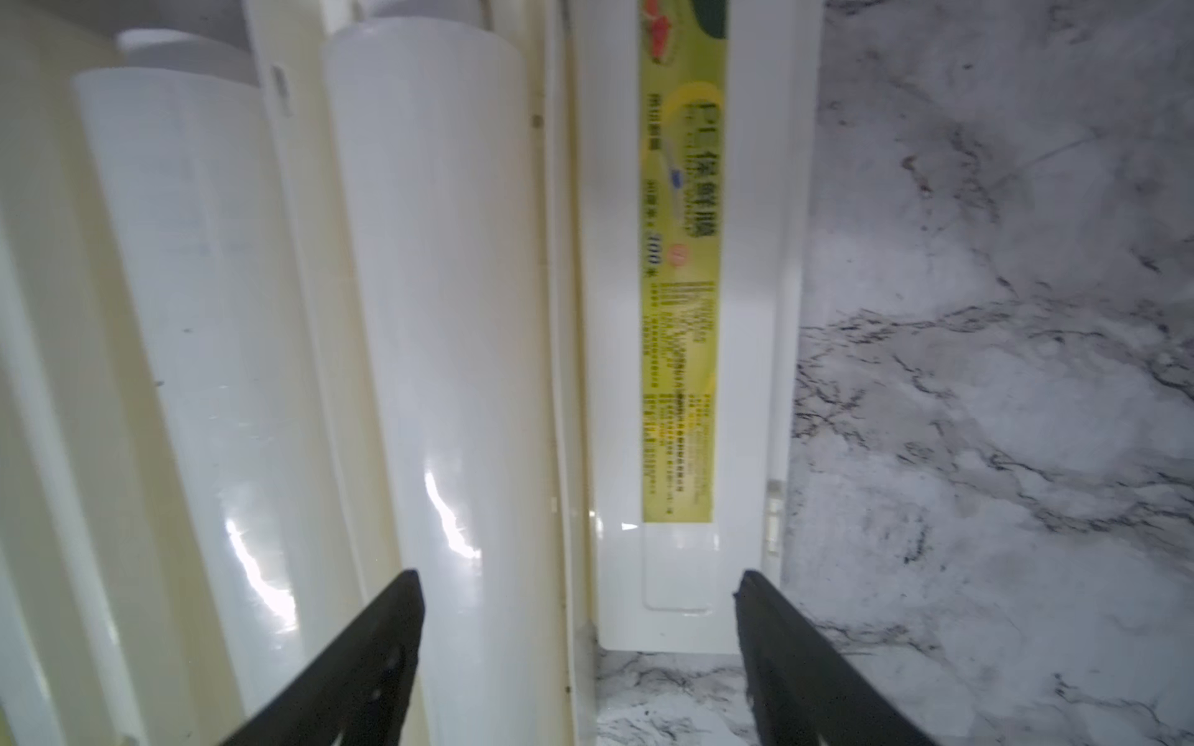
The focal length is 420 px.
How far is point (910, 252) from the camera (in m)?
0.178
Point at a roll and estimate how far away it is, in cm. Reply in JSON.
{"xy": [425, 79], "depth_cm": 11.8}
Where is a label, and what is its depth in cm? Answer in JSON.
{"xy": [681, 50], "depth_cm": 13.6}
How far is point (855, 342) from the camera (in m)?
0.187
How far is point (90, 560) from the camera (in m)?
0.146
